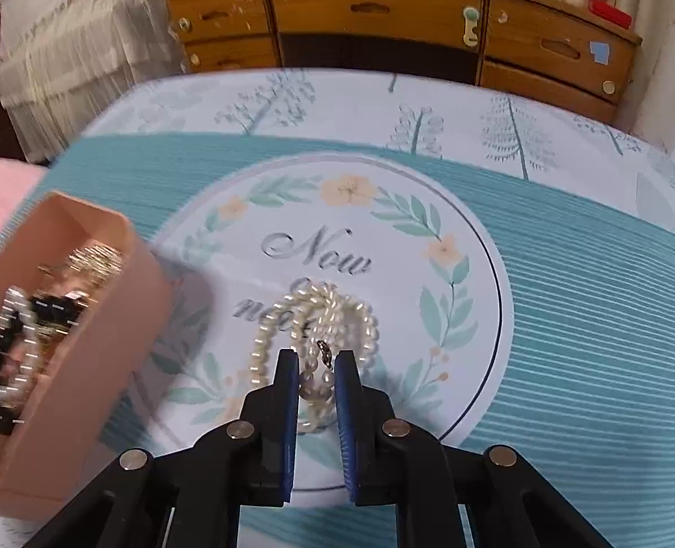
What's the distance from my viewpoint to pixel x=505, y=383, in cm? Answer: It's about 13.5 cm away.
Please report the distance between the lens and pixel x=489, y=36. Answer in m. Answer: Close to 0.548 m.
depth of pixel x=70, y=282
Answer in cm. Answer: 18.0 cm from the camera.
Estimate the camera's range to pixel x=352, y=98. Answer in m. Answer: The depth is 0.273 m.
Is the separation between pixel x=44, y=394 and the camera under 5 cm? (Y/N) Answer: N.
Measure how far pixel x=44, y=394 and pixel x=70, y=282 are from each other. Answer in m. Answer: Around 0.113 m, point to point.
